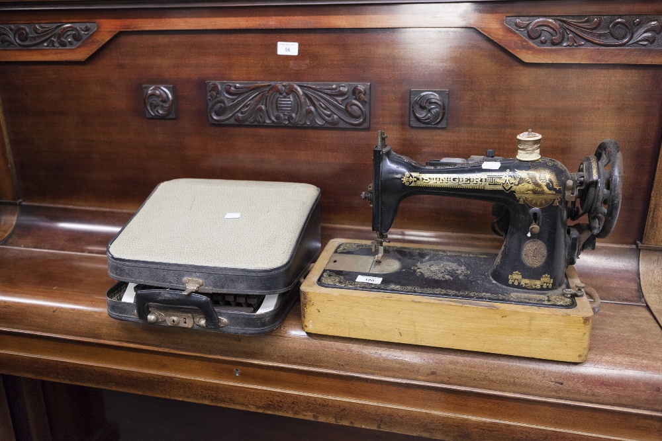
Let's figure out how wide the black carrying case is. Answer: 0.25 m
Between the two, the light wood base of sewing machine near 444,320 and the black carrying case, which is the larger? Answer: The light wood base of sewing machine
Measure longest side of the singer sewing machine near 473,278. Answer: 0.48 m
